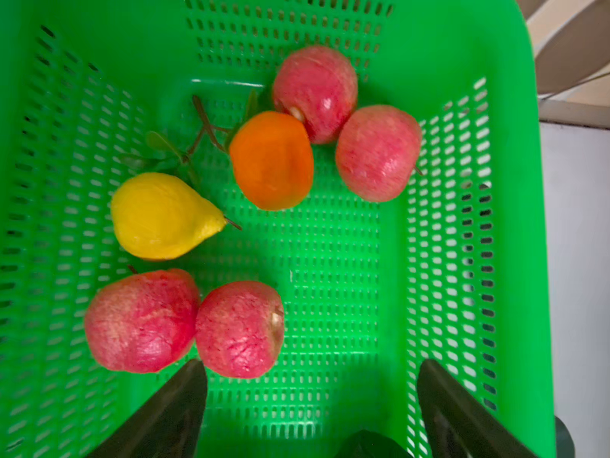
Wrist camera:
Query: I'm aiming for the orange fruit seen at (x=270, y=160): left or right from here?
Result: Left
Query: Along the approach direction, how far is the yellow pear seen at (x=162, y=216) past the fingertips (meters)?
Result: 0.077 meters
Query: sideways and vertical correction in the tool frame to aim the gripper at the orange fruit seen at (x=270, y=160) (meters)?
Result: 0.024 meters to the left, 0.053 meters up
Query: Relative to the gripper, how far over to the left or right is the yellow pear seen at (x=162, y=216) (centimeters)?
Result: 8.7 centimeters to the left
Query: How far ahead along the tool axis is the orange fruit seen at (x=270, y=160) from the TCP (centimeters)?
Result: 9.1 centimeters
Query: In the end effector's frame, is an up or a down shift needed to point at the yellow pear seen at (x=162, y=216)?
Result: Up
